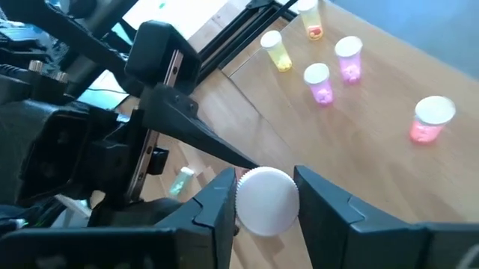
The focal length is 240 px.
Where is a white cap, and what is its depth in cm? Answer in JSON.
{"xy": [266, 190], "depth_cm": 9.5}
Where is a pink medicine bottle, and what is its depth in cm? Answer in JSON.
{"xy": [435, 110], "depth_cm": 20.7}
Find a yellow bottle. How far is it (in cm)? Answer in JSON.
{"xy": [272, 40], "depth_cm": 31.5}
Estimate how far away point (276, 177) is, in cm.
9.7
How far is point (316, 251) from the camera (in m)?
0.080
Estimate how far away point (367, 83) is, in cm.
30.3
